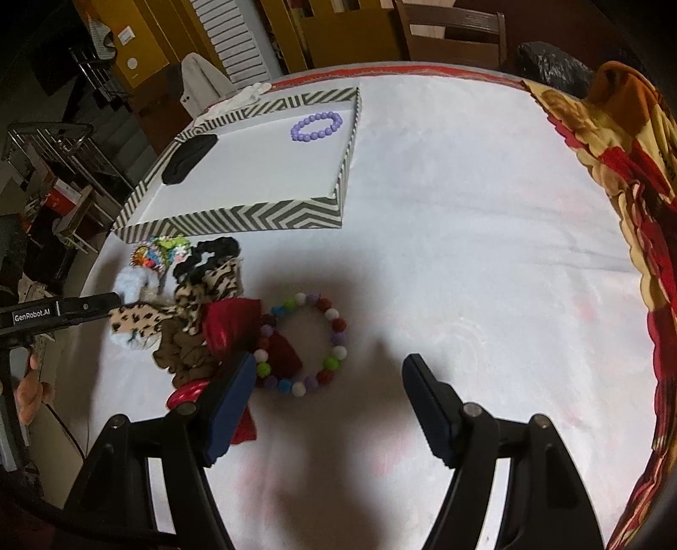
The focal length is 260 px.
- range to pixel column 222, row 495 (inches): 5.3
- real distance pixel column 219, row 383 to pixel column 276, row 475 (inches): 4.1
- shallower of pixel column 219, row 383 and pixel column 259, row 402: pixel column 219, row 383
- pixel column 401, row 179 distance to camera (inches): 8.7
- how much farther pixel column 246, row 167 is than pixel column 276, row 475 (inches): 5.9
- depth to pixel column 544, row 322 (inches): 5.4
- 3D dist pixel column 222, row 495 to pixel column 246, row 167 (inches): 13.4
